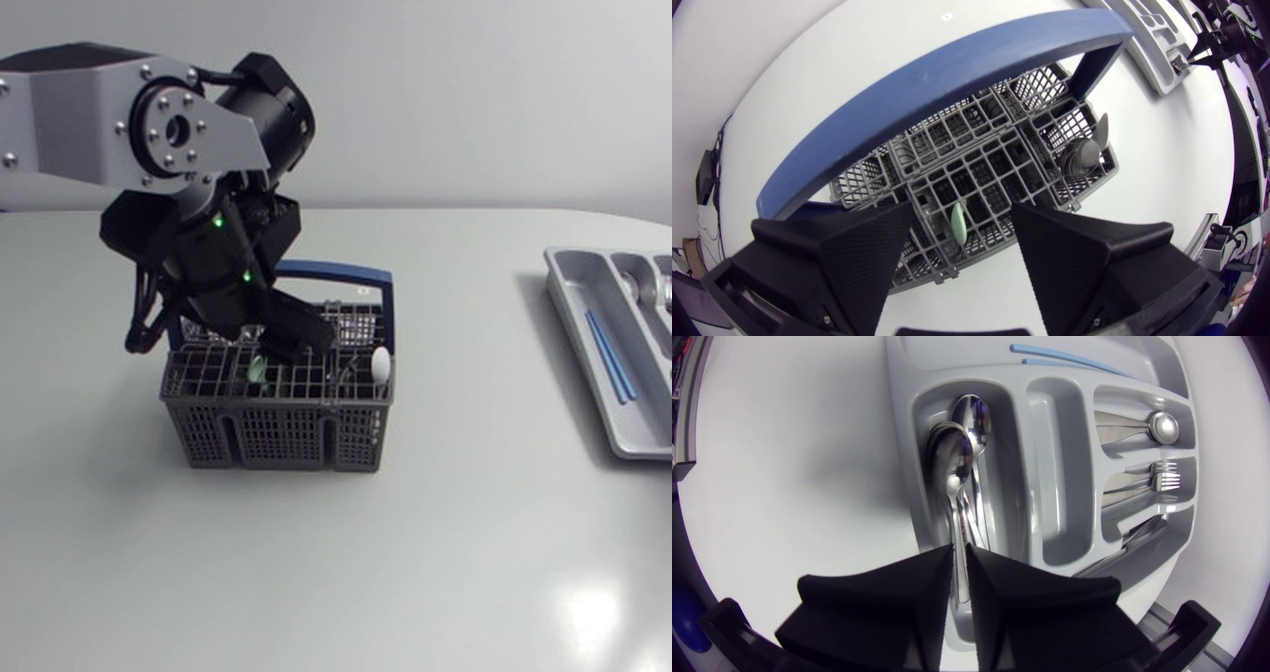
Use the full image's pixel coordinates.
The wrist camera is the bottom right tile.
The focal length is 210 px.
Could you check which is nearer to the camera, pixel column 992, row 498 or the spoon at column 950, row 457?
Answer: spoon at column 950, row 457
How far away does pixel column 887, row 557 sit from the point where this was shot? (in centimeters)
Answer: 15.1
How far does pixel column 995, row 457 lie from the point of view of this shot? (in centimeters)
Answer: 14.2
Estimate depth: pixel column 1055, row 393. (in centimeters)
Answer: 12.7
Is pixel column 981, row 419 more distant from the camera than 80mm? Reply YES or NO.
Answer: YES
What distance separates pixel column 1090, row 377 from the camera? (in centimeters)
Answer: 10.9
